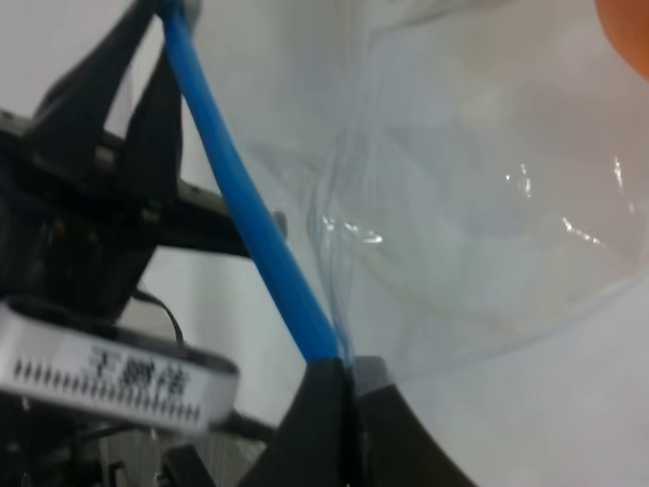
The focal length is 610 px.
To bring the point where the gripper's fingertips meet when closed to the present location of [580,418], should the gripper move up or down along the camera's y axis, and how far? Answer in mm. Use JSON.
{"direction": "down", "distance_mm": 42}

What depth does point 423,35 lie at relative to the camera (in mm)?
308

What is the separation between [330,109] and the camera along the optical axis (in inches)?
15.09

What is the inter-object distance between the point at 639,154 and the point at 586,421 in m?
0.11

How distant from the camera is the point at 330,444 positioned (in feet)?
0.28

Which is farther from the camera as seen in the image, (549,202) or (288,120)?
(288,120)

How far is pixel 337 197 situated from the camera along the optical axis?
15.25 inches

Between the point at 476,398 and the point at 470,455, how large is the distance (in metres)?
0.03

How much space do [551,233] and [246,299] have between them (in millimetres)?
309

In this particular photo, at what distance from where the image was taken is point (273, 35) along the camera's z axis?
430mm

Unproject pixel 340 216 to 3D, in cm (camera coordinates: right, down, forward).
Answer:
(1.2, -2.0, 38.8)

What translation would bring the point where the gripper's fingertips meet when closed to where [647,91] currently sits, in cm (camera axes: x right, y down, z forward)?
(11.3, -8.7, 10.3)

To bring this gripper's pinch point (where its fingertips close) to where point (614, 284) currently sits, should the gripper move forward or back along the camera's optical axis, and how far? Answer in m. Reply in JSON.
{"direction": "forward", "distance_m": 0.121}

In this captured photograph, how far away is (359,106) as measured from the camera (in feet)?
1.17

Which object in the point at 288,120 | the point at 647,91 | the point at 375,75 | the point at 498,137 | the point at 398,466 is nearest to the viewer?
the point at 398,466

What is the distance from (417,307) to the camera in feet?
1.11

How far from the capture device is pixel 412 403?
352 millimetres

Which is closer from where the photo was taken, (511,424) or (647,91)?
(647,91)

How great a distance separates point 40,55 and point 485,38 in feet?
1.69

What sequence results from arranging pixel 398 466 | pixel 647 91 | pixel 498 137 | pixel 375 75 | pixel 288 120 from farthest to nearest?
pixel 288 120
pixel 375 75
pixel 498 137
pixel 647 91
pixel 398 466

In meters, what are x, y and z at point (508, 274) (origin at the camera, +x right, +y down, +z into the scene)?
(0.085, 0.012, 0.281)

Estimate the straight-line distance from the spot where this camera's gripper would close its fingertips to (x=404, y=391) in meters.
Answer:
0.25

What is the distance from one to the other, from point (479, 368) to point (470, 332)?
0.02 m

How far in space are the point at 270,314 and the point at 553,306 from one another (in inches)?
10.41

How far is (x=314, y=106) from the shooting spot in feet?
1.30

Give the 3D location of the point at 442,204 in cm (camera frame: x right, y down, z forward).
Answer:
(6.1, -2.2, 31.1)

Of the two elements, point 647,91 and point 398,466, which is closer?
point 398,466
